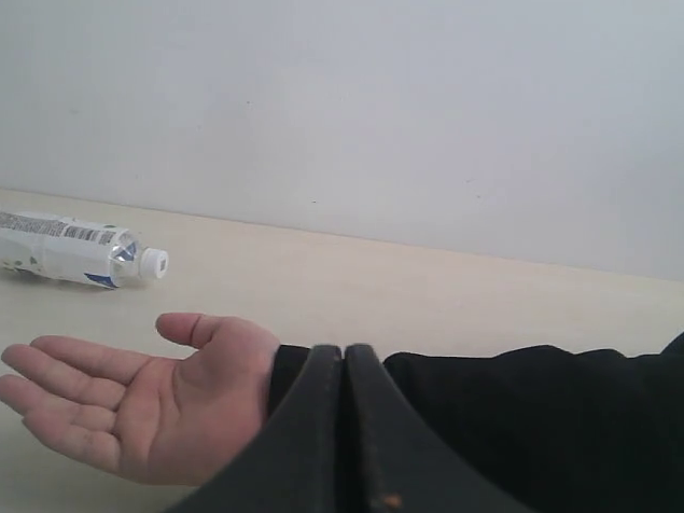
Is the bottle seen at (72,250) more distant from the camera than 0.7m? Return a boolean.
False
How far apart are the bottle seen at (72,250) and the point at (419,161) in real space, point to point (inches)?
Around 15.9in
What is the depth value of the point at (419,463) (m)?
Around 0.073m
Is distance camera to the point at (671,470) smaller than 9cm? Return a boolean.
False
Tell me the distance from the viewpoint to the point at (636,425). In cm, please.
Around 21.9cm
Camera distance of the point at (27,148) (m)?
Around 0.721m
